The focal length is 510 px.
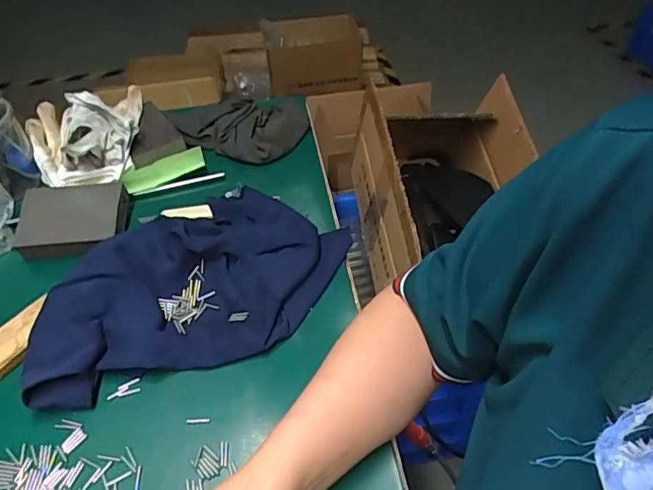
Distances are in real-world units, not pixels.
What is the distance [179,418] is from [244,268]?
5.42 inches

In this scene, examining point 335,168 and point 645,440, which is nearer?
point 645,440

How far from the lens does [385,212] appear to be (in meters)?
0.704

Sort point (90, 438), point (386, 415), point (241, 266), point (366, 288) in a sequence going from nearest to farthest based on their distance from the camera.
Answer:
point (386, 415) → point (90, 438) → point (241, 266) → point (366, 288)

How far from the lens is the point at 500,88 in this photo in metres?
0.744

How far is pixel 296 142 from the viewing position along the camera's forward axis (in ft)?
2.043

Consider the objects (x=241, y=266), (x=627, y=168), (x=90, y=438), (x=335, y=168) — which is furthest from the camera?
(x=335, y=168)

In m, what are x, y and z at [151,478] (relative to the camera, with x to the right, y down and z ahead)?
(-0.125, 0.166, 0.365)

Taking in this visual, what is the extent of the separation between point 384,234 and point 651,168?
1.722 ft

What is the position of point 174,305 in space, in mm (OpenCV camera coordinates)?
(-137, 54, 462)

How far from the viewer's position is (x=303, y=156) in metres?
0.609

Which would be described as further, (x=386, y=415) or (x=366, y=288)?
(x=366, y=288)

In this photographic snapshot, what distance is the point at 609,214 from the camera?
217 mm

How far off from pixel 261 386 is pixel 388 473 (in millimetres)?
119

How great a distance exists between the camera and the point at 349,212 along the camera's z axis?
2.904 ft

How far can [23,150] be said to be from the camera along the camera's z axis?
581mm

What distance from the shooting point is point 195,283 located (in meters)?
0.472

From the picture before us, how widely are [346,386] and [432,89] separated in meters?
0.830

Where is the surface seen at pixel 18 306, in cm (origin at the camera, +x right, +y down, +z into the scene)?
(-27.9, 5.5, 46.6)

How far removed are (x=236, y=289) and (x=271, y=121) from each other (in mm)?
279

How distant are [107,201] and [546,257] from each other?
42.1cm

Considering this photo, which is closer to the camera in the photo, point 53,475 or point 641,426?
point 641,426

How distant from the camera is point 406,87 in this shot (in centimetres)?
108.0
